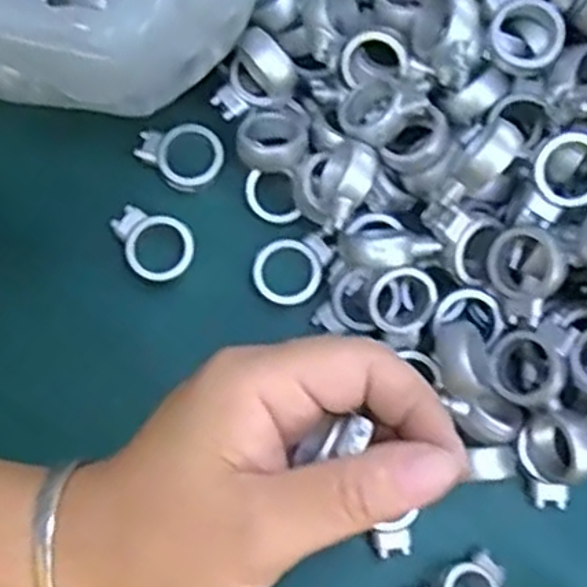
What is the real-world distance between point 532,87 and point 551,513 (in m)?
0.156

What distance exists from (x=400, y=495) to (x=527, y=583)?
0.114 metres

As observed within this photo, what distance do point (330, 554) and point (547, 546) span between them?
3.12 inches

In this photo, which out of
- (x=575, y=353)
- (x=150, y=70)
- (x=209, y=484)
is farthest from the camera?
(x=575, y=353)

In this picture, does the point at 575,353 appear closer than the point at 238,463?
No

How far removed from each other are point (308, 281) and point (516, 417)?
0.091 meters

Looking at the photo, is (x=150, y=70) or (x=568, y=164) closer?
(x=150, y=70)

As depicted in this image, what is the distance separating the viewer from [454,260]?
304mm

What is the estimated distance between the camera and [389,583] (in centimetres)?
31.0

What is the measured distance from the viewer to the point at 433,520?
311mm

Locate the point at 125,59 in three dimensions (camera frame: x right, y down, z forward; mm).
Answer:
(-47, -66, 238)

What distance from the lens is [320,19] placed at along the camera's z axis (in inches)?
12.50

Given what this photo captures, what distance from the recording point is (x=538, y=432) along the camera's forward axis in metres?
0.313

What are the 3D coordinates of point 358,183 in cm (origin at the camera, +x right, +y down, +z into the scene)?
(2.3, -3.9, 29.8)

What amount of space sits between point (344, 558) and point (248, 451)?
0.104 m

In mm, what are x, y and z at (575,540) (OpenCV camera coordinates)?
(103, 90, 314)

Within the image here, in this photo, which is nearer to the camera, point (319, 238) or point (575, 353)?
point (575, 353)

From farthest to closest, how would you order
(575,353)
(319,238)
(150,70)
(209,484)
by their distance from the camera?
1. (319,238)
2. (575,353)
3. (150,70)
4. (209,484)

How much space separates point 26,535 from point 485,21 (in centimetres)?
22.5

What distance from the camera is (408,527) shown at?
0.308 meters

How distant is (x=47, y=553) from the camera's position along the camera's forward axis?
9.23 inches

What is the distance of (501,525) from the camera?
0.314 meters

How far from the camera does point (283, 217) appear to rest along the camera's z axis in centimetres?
32.8
